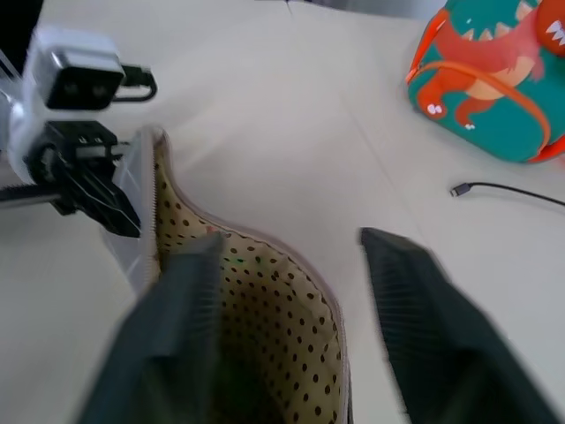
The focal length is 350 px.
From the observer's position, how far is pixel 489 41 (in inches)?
17.61

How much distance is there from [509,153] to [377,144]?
0.199m

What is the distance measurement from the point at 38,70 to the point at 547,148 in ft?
1.938

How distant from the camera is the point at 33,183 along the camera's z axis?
214 mm

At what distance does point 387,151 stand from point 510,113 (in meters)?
0.175

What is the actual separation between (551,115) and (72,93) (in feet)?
1.774

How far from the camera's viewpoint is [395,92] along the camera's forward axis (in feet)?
1.853

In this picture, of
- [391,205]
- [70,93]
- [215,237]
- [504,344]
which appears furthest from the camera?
[391,205]

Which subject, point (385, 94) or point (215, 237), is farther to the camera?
point (385, 94)

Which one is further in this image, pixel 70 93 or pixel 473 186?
pixel 473 186

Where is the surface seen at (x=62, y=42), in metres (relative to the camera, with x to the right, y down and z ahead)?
(-0.114, -0.089, 0.182)

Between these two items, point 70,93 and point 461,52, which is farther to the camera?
point 461,52

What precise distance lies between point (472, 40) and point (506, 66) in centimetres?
5.5

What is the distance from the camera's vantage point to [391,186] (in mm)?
424

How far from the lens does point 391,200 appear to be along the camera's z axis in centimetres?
40.8

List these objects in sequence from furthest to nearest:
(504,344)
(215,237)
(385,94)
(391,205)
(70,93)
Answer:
1. (385,94)
2. (391,205)
3. (70,93)
4. (215,237)
5. (504,344)

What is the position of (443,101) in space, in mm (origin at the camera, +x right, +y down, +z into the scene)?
(234, -156, 487)

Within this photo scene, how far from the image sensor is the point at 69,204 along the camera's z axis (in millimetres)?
218

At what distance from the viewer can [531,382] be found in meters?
0.059

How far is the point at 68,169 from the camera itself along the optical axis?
20.1cm

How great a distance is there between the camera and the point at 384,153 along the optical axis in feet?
1.514

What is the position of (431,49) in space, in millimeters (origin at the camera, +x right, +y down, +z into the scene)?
(218, -231, 489)

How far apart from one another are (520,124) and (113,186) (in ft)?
1.678
